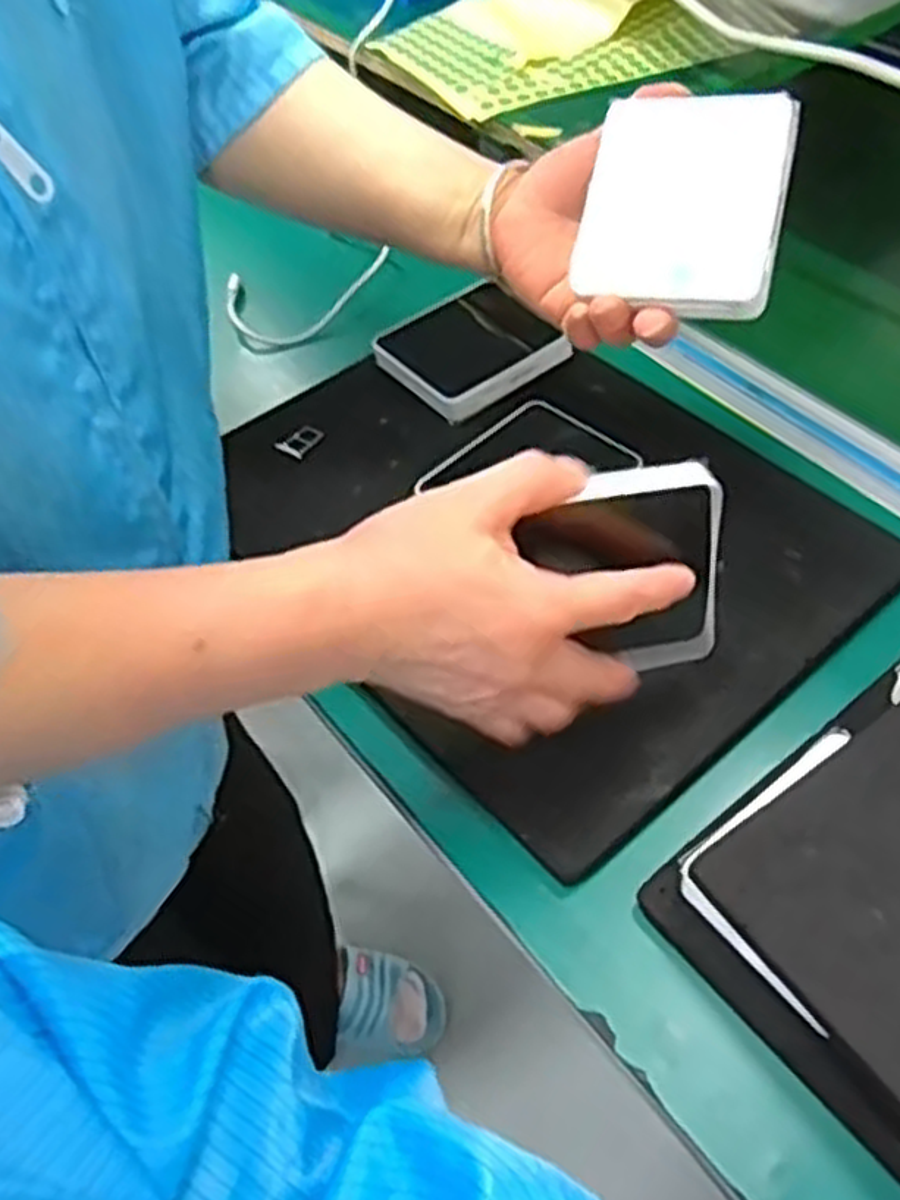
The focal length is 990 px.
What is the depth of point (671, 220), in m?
0.42
